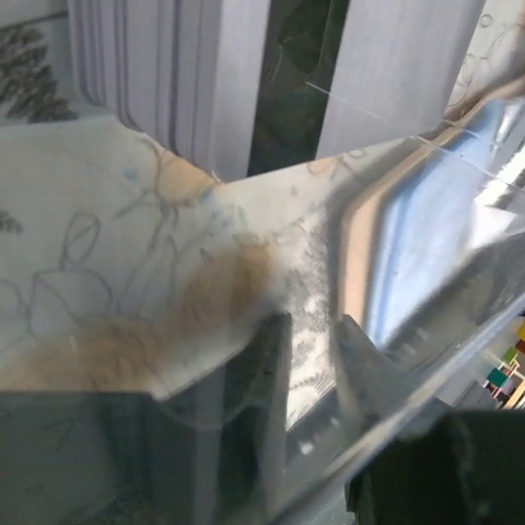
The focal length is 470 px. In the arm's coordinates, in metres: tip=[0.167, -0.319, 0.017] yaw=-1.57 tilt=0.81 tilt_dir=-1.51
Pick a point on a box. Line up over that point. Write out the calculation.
Box: at (506, 186)
Where the gripper would land: (290, 310)
Offset right in the image ≈ 0.102 m
Offset up in the image ≈ 0.005 m
Image right, in the arm's axes = (cos(yaw), sin(yaw)) = (cos(-1.57), sin(-1.57)) = (0.001, -1.000)
Image up, in the arm's axes = (-sin(yaw), cos(yaw)) = (1.000, 0.001)
Move = offset right × image right + offset up × image up = 0.102 × (0.001, -1.000) + 0.005 × (1.000, 0.001) = (0.005, -0.102) m
Goal = tip + move = (0.167, -0.319) + (0.005, -0.102) = (0.172, -0.421) m
Distance to move = √(0.005² + (-0.102)²) = 0.102 m
Lined up before moving (within 0.02 m)? 0.102 ≥ 0.02, so no
